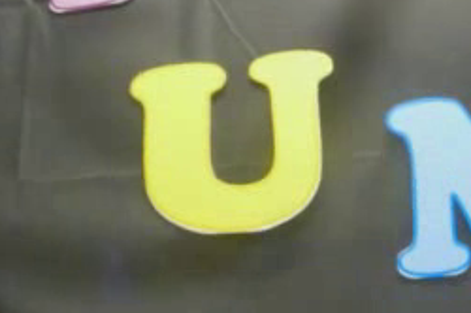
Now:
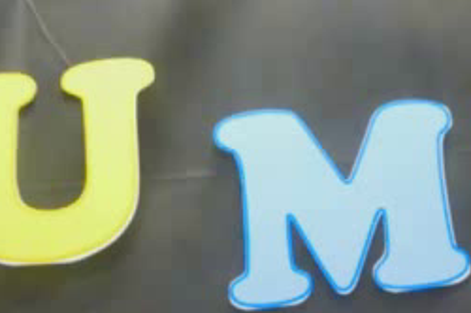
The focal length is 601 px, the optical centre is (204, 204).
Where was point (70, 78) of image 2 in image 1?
[257, 67]
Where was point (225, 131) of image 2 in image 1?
[396, 116]
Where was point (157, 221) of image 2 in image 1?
[335, 197]
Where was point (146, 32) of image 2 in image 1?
[322, 27]
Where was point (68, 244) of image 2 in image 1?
[257, 215]
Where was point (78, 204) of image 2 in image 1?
[266, 180]
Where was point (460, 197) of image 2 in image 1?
out of view
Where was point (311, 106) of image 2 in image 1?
out of view
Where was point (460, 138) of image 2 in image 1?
out of view
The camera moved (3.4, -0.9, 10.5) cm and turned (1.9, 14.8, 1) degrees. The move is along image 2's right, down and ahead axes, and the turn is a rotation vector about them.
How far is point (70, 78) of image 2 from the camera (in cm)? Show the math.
In image 1: (257, 67)
Lens distortion: too large to triangulate
Depth by eye ≈ 91.2 cm
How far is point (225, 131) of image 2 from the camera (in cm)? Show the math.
In image 1: (396, 116)
Lens distortion: too large to triangulate
Depth by eye ≈ 91.1 cm
